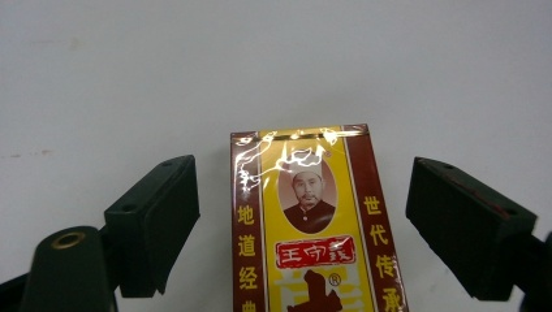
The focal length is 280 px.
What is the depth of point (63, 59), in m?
0.161
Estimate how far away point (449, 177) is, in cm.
7.8
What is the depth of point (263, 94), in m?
0.152
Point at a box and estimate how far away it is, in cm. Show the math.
Pixel: (315, 263)
Endpoints: (231, 221), (386, 218)
Span in the image = √((386 - 231)² + (221 - 218)²) = 155 px
Actual span ≈ 5.7 cm
Depth = focal length · actual span / span in the image = 280 · 5.7 / 155 = 10.3 cm
